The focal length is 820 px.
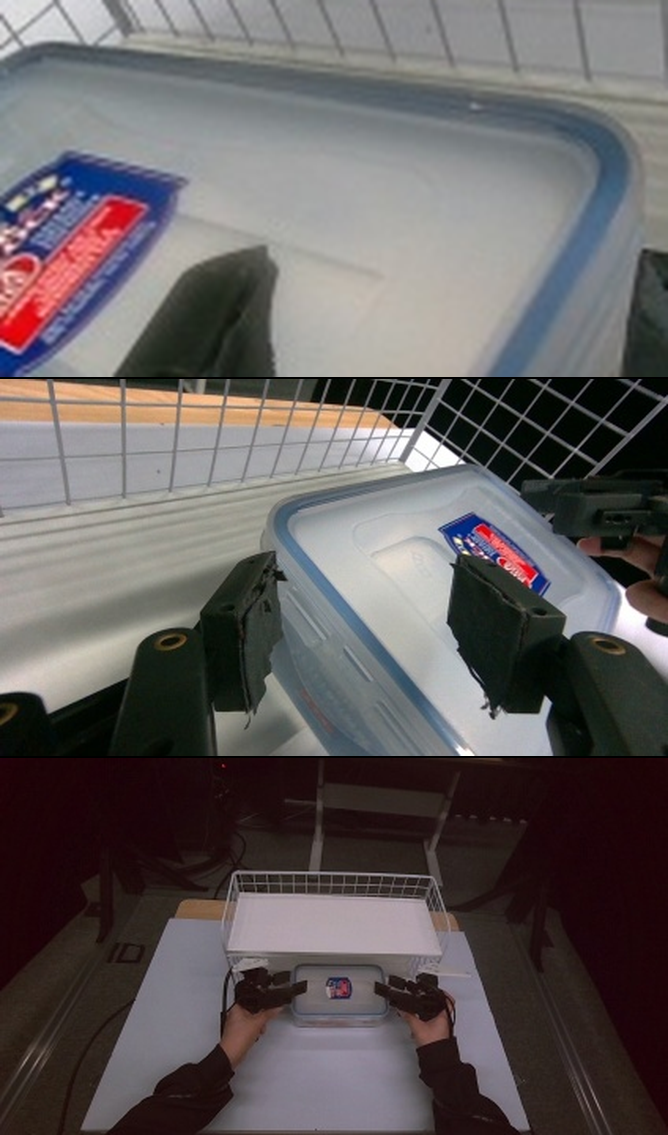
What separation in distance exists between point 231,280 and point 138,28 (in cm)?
34.1

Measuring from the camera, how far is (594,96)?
0.819 ft

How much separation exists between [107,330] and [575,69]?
168 mm

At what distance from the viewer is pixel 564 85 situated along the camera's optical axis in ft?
0.849

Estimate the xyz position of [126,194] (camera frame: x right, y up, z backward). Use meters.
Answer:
(-0.049, -0.002, -0.198)

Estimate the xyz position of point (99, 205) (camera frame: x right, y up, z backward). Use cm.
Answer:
(-5.5, -0.5, -19.8)

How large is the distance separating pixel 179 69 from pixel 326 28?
13.5 centimetres

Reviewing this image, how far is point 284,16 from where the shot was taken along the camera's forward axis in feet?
1.214

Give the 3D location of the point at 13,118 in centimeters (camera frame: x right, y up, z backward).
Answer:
(-8.8, 1.9, -23.3)

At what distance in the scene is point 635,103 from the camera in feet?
0.787

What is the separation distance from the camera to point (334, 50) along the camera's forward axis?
33.3 cm

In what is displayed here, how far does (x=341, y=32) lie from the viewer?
1.116 feet

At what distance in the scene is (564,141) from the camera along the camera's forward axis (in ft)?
0.527

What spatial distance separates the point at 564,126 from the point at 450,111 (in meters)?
0.025

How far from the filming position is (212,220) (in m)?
0.183

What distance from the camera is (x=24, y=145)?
0.224 metres

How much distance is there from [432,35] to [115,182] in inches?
6.00
